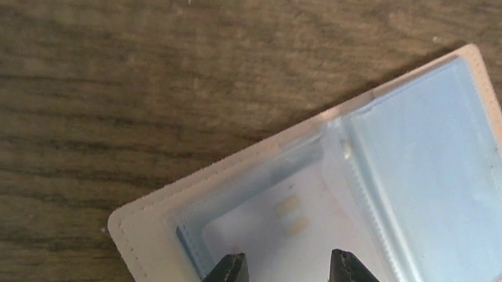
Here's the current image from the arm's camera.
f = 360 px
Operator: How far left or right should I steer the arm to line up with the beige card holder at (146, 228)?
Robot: 4.4 cm left
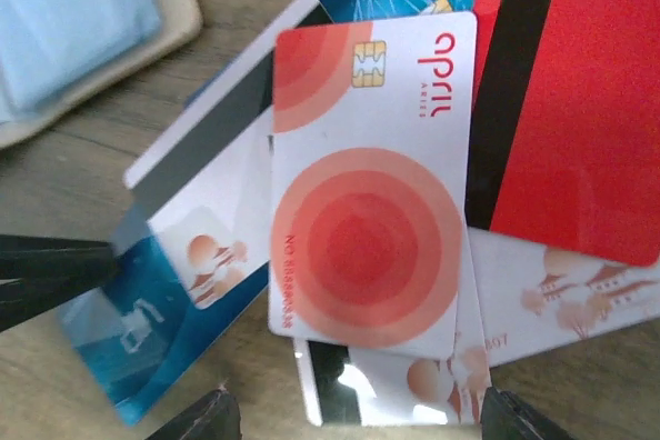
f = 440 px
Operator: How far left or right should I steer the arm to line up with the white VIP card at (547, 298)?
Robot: 4.5 cm right
